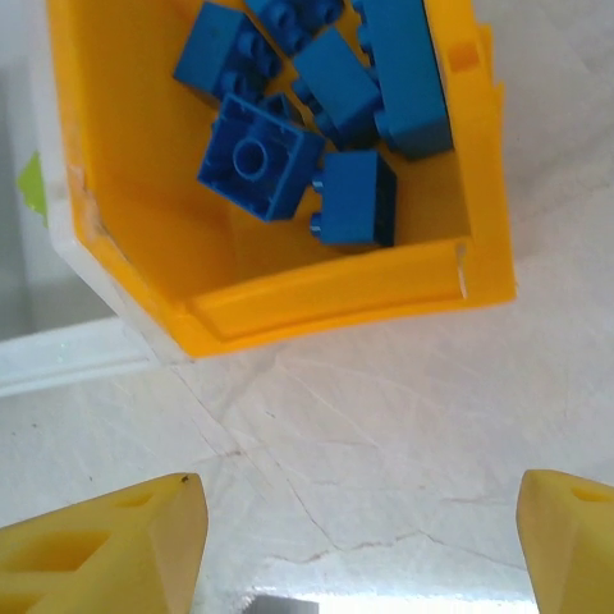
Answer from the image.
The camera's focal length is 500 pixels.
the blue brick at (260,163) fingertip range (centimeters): 11.9
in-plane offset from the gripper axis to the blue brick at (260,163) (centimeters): left by 3.3 and up by 4.2
